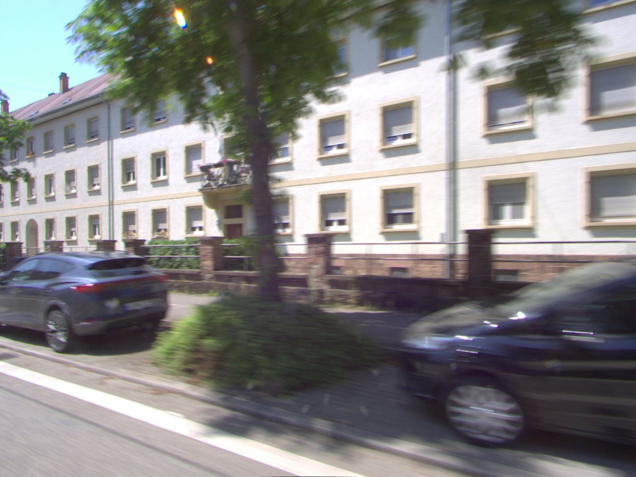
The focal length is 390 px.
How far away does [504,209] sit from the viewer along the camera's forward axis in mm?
12973

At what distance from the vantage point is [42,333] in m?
7.28

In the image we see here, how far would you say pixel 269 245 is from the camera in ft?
17.3

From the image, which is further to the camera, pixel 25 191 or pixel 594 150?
pixel 25 191

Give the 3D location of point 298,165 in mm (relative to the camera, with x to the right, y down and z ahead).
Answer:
(-855, -2985, 16755)

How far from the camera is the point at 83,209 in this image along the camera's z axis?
25106 mm

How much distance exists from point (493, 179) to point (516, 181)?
2.33 ft

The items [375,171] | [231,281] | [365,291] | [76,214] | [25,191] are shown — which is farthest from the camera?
[25,191]

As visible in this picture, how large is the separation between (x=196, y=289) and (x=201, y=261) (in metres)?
0.78

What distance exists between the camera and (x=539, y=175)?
12292mm

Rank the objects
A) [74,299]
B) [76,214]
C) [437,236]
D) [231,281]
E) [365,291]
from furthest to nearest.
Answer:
[76,214] → [437,236] → [231,281] → [365,291] → [74,299]

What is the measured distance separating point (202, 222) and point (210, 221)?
0.76 meters

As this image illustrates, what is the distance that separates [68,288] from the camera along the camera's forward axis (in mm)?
5963

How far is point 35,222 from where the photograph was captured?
95.0 ft

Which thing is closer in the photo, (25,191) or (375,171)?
(375,171)

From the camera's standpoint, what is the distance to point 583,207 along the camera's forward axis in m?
11.7

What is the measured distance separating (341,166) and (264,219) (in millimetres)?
10888

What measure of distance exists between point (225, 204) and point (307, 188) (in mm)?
4733

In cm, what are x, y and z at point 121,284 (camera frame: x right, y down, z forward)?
(-314, 71, 615)

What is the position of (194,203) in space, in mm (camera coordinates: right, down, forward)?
(-6374, -1738, 19948)

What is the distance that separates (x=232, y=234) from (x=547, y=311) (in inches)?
664

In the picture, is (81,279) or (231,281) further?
(231,281)

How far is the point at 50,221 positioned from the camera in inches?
1083
